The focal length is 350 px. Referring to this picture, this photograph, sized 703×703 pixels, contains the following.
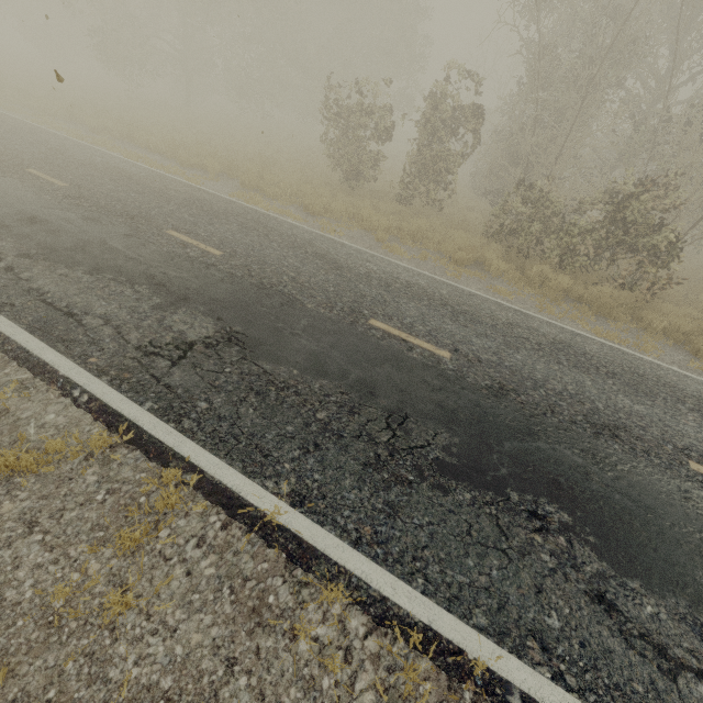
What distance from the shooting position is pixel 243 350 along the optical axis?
4.93 metres

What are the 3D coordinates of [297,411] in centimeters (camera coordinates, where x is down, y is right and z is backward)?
(72, -66, -424)

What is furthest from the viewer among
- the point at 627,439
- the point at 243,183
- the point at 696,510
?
the point at 243,183

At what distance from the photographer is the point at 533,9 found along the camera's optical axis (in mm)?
10711

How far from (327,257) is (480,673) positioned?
7.55 meters

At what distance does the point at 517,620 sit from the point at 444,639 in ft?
2.23

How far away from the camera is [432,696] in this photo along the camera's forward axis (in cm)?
252

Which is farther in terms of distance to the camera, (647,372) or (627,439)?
(647,372)

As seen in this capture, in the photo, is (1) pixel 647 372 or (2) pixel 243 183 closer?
(1) pixel 647 372

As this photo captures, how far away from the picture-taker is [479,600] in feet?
9.77

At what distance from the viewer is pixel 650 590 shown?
330cm

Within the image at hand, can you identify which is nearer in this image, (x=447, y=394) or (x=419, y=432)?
(x=419, y=432)

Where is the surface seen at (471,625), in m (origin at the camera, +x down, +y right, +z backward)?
(2.21, 0.97, -2.83)

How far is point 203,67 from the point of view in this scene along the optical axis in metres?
29.0

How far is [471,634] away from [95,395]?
435 cm

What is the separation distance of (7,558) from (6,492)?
637mm

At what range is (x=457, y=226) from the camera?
13.0 meters

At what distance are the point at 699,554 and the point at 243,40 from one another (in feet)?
108

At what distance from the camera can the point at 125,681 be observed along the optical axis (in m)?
2.28

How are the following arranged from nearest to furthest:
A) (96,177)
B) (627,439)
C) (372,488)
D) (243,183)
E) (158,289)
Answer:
(372,488), (627,439), (158,289), (96,177), (243,183)

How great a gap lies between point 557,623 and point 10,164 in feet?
46.2
